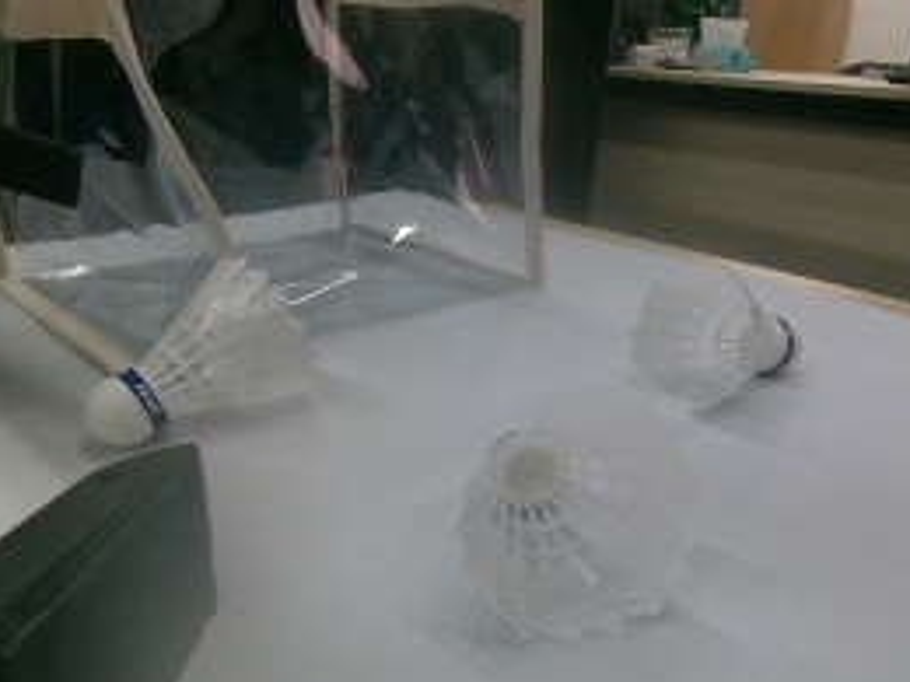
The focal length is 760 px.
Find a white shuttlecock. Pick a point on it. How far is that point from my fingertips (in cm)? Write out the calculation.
Where the fingertips would meet: at (570, 463), depth ≈ 11.2 cm
White shuttlecock: at (225, 365), depth ≈ 30.0 cm
Ahead = object depth − fingertip depth = 30.0 − 11.2 = 18.8 cm
Right of the fingertips ≈ -12.1 cm
Down from the fingertips ≈ -2.8 cm
Distance = √(ahead² + right² + down²) = √(18.8² + (-12.1)² + (-2.8)²) = 22.5 cm
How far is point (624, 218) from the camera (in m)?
1.792
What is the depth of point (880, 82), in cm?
144.7
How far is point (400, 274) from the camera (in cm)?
48.5
